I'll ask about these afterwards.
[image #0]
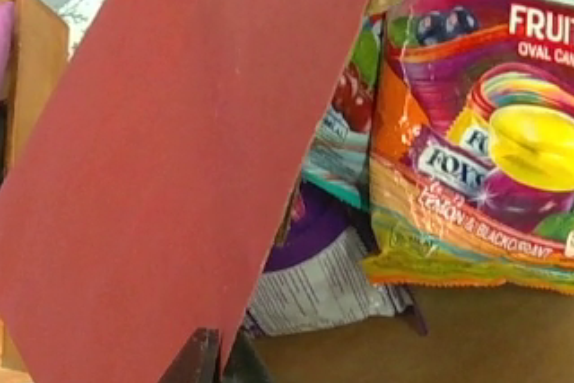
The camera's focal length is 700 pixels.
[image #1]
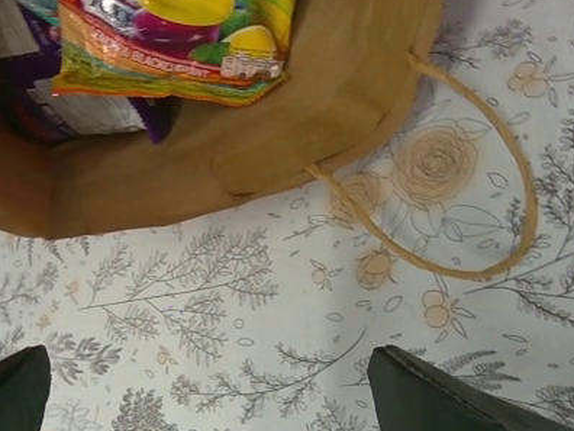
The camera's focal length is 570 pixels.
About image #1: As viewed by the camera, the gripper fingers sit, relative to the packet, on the right.
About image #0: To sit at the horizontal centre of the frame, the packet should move left.
